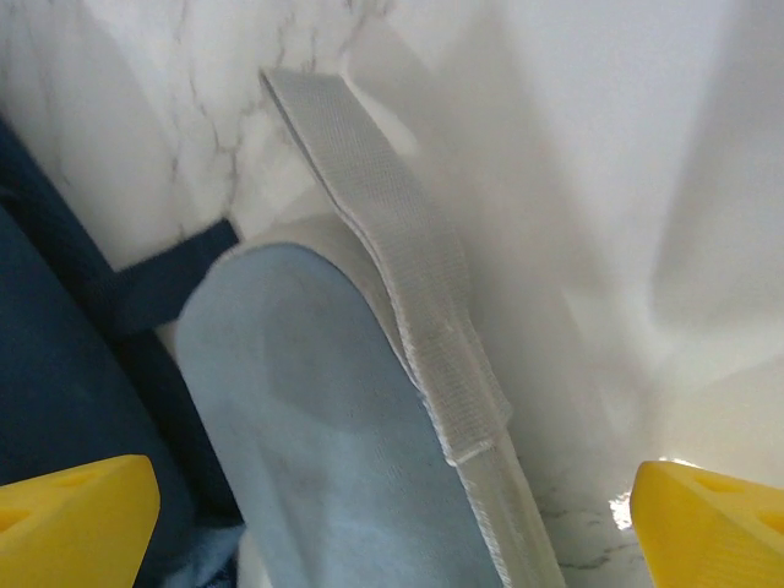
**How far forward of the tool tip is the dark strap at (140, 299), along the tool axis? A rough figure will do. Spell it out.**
eighty-five millimetres

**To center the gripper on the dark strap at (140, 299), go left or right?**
left

